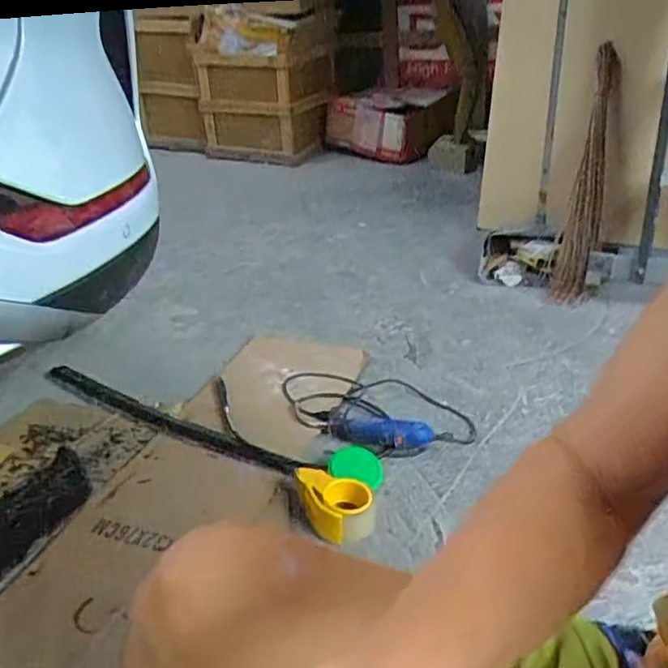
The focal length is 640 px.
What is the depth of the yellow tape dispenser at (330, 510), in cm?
105.0
